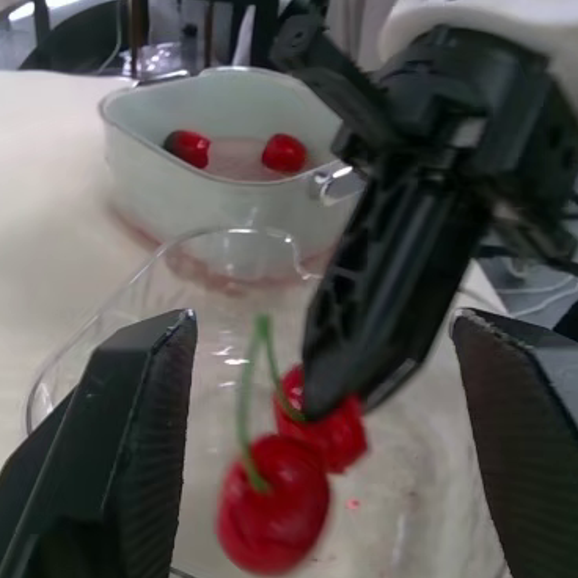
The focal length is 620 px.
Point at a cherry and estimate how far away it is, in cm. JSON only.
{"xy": [269, 526], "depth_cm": 14.2}
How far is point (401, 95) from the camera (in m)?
0.153
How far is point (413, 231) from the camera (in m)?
0.150
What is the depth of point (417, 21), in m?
0.168
